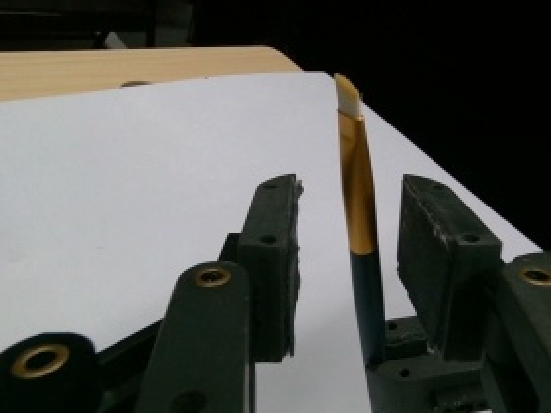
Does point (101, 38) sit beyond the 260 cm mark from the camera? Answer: No.
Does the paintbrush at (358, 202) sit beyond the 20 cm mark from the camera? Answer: No.
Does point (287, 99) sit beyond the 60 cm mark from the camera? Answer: No.
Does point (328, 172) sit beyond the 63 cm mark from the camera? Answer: No.
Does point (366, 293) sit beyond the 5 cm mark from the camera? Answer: Yes.
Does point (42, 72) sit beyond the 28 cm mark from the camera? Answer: Yes.
